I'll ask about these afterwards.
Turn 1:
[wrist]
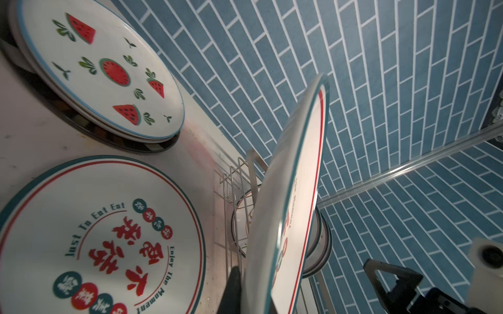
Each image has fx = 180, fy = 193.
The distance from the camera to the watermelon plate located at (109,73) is 24.7 cm.
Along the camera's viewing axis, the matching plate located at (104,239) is 17.6 cm out.
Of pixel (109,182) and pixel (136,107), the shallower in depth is pixel (109,182).
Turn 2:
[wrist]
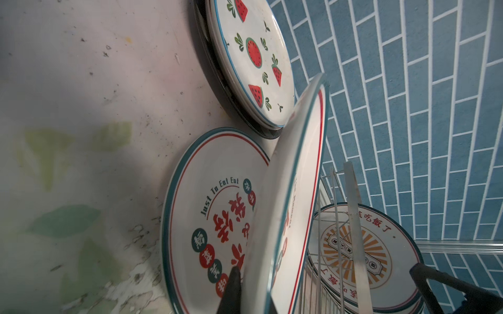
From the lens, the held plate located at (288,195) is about 7.0 cm away.
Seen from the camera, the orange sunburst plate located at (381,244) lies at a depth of 32.1 cm.
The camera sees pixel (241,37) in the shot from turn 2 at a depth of 23.9 cm.
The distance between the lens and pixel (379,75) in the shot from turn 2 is 44.2 cm.
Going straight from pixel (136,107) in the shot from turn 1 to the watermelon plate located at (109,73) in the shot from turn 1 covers 4.9 cm.
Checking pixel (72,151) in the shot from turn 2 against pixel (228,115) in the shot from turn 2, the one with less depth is pixel (72,151) in the shot from turn 2.
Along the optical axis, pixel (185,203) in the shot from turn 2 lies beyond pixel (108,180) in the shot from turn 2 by 3.3 cm.
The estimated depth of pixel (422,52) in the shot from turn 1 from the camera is 51.1 cm.
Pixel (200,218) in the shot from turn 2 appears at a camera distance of 15.8 cm.
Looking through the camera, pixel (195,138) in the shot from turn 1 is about 43.2 cm away.
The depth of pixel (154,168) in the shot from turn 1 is 24.7 cm.
